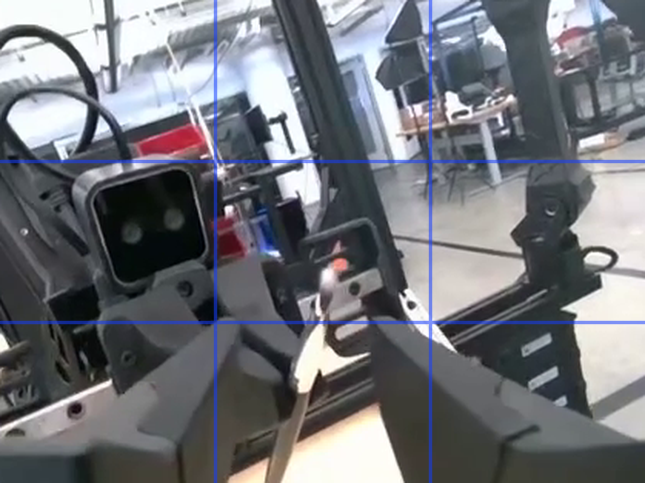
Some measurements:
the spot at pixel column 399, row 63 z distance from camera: 4.82 m.
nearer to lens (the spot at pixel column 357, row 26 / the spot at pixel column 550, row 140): The spot at pixel column 550, row 140.
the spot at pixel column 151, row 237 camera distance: 0.20 m.
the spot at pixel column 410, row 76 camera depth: 4.83 m.
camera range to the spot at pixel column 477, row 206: 4.42 m.
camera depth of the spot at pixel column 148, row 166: 0.19 m.
